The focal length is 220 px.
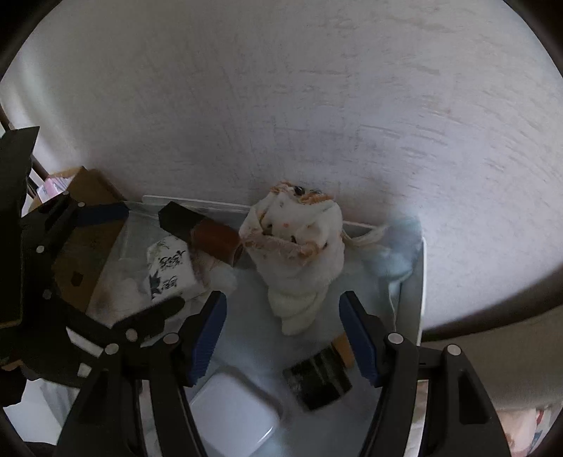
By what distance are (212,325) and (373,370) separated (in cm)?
7.1

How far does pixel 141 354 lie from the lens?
0.061m

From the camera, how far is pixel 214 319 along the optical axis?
0.302 feet

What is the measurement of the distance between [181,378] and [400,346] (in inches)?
3.08

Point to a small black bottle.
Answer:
(317, 380)

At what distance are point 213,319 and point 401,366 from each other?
0.080 metres

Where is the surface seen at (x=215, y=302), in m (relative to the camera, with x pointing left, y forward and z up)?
(0.031, 0.099, -0.031)

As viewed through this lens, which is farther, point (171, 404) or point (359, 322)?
point (359, 322)

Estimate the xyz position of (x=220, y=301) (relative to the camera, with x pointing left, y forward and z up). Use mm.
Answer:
(30, 104, -32)

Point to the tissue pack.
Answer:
[172,271]

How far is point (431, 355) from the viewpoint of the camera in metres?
0.060

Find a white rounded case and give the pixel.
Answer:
(232, 415)

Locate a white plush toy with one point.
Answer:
(299,253)

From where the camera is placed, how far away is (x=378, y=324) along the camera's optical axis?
8.0cm

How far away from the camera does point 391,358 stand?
0.204ft

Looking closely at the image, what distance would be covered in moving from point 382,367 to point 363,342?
1.6 cm

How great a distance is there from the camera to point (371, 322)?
3.19 inches

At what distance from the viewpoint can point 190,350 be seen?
0.217ft

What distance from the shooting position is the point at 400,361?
2.23 inches
